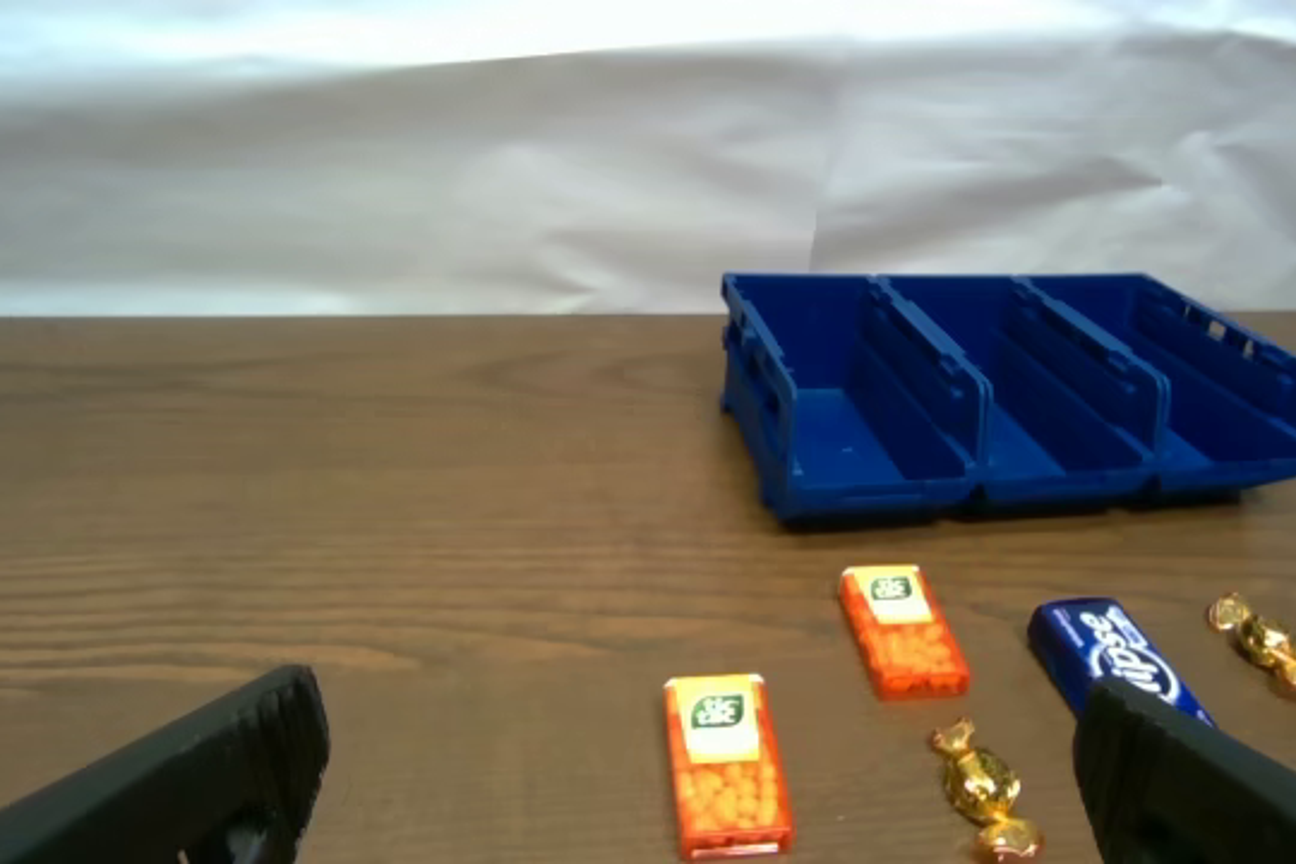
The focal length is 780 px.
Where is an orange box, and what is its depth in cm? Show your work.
Pixel: (726, 757)
Opposite edges: (672, 771), (779, 759)
Span in the image = √((779 − 672)² + (771 − 759)²) = 108 px
Actual span ≈ 3.8 cm
Distance from the camera = focal length × actual span / span in the image = 780 × 3.8 / 108 = 27.4 cm
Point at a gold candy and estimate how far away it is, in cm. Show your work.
Pixel: (980, 778)
Opposite edges: (957, 808), (1017, 778)
Span in the image = √((1017 − 957)² + (808 − 778)²) = 67 px
Actual span ≈ 2.4 cm
Distance from the camera = focal length × actual span / span in the image = 780 × 2.4 / 67 = 27.9 cm
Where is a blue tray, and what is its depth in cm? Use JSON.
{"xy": [932, 394], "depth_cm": 41.0}
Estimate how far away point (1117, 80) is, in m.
0.57
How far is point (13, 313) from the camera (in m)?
0.57
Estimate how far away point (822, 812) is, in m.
0.27
